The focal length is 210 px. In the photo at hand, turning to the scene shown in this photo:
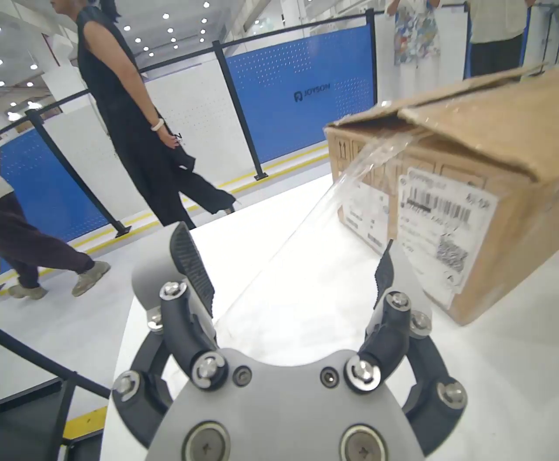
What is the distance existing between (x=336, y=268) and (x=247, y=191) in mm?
1829

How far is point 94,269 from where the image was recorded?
1583mm

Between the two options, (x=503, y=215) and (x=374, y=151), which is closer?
(x=503, y=215)

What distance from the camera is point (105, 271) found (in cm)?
164.1

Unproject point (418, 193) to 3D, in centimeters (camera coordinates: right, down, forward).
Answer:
(11.5, -3.2, 17.7)

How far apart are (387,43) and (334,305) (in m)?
2.740

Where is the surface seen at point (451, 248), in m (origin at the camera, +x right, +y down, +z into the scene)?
(0.137, 0.015, 0.166)

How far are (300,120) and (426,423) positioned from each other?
2318mm

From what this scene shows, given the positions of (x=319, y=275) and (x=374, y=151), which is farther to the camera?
(x=319, y=275)

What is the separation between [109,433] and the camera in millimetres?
195

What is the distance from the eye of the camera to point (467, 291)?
168 mm

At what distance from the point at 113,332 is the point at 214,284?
1.326 meters

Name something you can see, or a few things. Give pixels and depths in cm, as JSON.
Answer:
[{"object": "shipping label", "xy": [440, 218], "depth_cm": 16.6}]

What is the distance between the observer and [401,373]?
0.195 meters

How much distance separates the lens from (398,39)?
1942 mm

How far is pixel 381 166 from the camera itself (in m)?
0.210

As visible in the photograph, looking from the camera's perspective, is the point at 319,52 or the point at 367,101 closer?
the point at 319,52

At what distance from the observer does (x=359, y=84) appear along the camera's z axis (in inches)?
80.78
